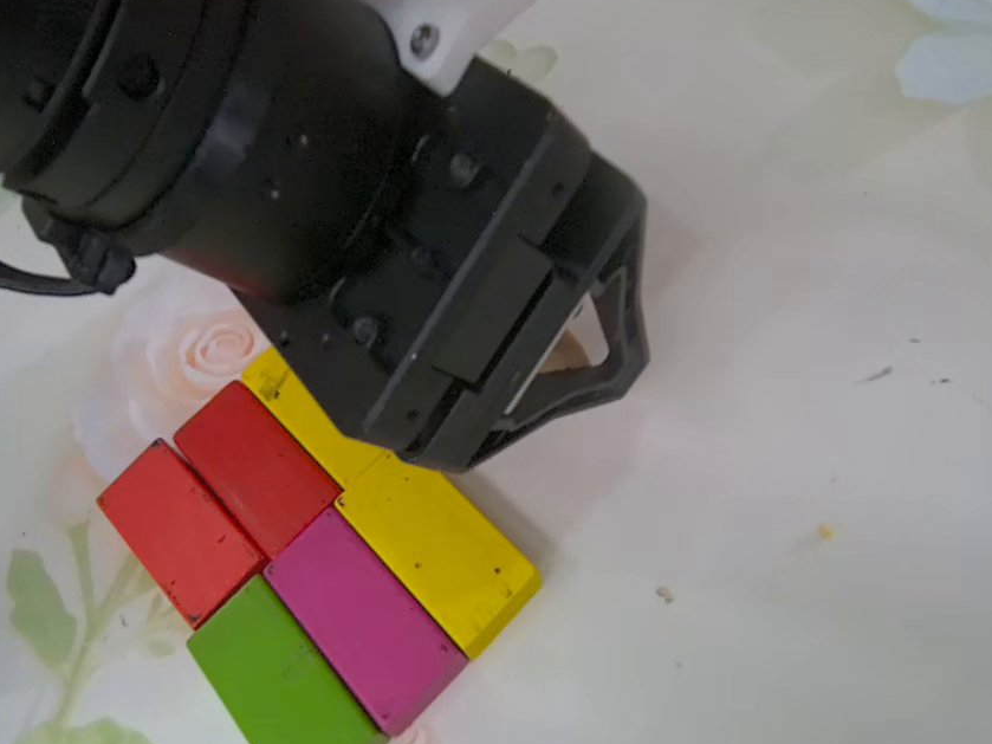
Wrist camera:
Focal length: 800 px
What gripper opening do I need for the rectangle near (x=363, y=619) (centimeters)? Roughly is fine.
3 centimeters wide.
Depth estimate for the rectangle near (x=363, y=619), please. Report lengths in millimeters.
229 millimeters.
